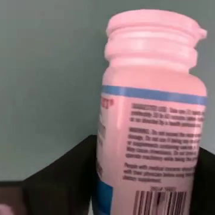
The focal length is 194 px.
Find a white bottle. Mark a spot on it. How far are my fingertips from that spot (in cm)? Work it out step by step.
Where the fingertips would meet: pixel (131, 141), depth ≈ 10.9 cm
White bottle: pixel (150, 119), depth ≈ 6.5 cm
Forward = object depth - fingertip depth = 6.5 - 10.9 = -4.4 cm
Right of the fingertips ≈ 0.2 cm
Down from the fingertips ≈ -1.5 cm
Straight-line distance = sqrt(forward^2 + right^2 + down^2) = sqrt((-4.4)^2 + 0.2^2 + (-1.5)^2) = 4.7 cm
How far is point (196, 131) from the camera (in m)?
0.069
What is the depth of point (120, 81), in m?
0.067
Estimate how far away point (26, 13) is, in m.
0.091
